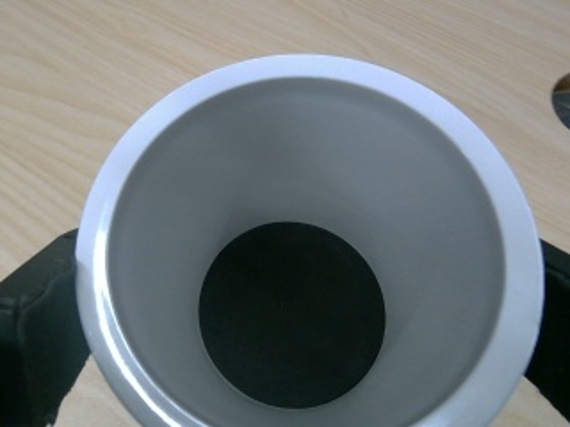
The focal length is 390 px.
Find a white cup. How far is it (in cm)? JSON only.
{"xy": [309, 267], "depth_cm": 13.0}
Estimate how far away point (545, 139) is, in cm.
18.7
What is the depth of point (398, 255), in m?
0.100
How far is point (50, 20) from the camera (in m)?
0.241
